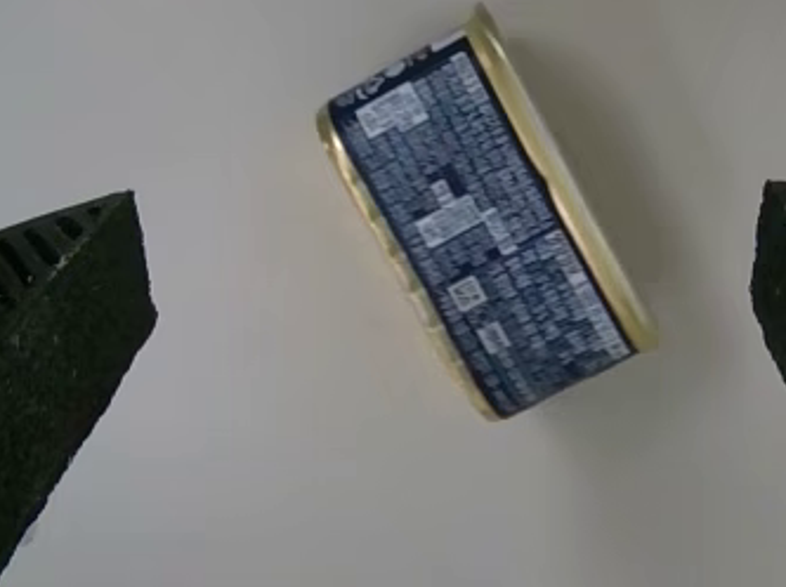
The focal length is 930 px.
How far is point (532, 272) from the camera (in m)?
0.226
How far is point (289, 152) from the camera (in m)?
0.276
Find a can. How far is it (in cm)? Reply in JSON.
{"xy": [480, 229], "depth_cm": 22.6}
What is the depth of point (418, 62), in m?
0.227
